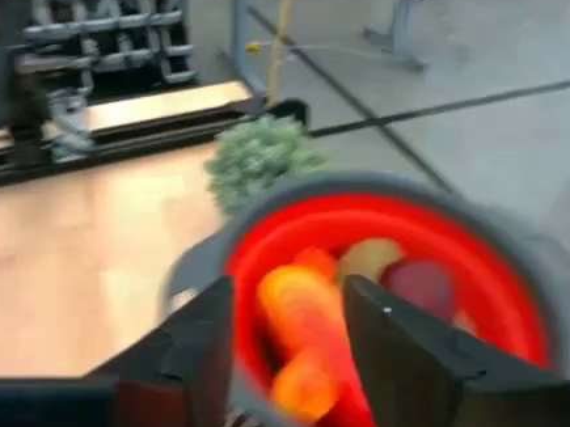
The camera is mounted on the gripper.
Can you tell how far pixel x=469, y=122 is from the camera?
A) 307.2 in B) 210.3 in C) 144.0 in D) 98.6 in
D

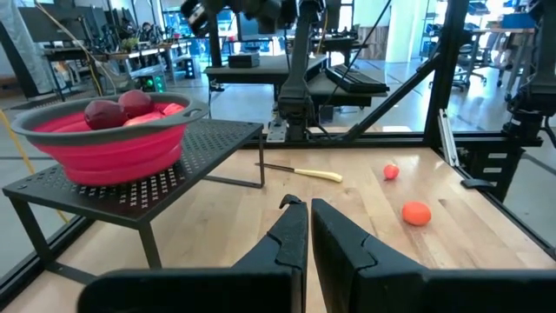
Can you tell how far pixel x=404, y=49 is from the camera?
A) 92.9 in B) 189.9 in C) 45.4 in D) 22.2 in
B

